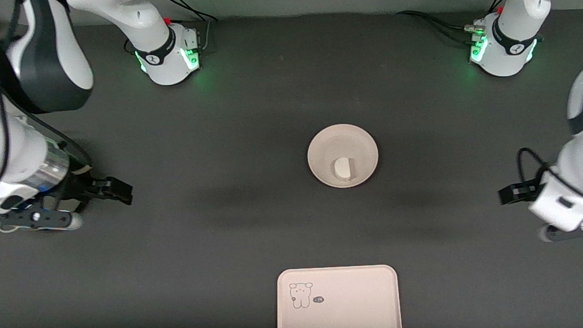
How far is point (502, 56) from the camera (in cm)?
116.2
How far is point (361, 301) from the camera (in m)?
1.014
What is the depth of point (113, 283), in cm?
105.8
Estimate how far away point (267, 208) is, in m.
1.115
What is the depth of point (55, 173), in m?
0.603
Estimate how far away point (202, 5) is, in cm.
132.4
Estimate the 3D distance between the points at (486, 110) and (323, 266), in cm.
66.0
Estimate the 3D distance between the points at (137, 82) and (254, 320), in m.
0.834
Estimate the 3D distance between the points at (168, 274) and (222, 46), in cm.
74.3
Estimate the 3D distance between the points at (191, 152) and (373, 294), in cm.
65.4
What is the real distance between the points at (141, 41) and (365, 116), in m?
0.653
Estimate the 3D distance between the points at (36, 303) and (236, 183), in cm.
59.7
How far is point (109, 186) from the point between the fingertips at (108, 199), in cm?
12.1
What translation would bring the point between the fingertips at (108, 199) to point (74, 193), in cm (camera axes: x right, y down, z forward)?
1.5, -0.9, -13.0
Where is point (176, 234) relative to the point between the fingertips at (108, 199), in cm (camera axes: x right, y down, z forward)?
2.4, 9.7, 30.3
